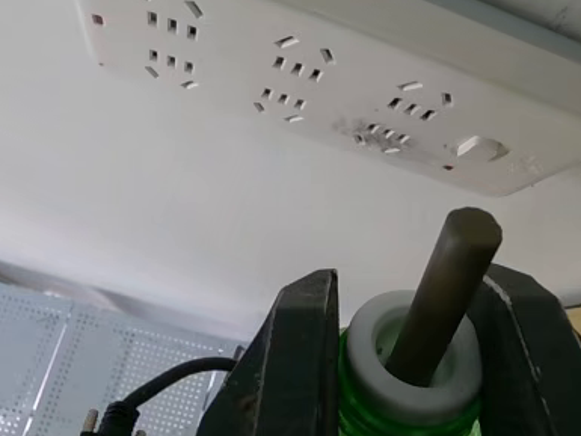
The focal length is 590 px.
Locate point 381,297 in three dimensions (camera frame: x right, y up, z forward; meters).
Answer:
(0.014, -0.012, 0.088)

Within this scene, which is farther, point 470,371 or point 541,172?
point 541,172

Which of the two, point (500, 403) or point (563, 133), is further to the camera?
point (563, 133)

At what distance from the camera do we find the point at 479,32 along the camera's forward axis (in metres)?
0.163

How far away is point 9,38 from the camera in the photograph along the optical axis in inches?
10.55

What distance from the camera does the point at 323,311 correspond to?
3.16 inches

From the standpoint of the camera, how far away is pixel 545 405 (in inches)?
2.43

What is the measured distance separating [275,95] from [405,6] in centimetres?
5.8

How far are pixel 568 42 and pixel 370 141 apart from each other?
0.245 feet

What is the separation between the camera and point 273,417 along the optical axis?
64 mm

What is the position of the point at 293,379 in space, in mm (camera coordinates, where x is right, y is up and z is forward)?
(0, -19, 68)

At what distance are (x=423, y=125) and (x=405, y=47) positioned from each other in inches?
1.59

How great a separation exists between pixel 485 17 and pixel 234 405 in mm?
140

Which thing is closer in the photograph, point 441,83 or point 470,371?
point 470,371

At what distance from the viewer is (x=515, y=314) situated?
0.245 ft

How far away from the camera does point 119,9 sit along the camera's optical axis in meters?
0.176

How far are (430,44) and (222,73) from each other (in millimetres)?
70

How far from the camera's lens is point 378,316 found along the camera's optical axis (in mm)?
86

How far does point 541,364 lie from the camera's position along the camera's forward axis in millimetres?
66

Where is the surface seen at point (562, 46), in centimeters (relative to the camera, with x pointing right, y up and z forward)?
(8.1, 5.1, 16.9)
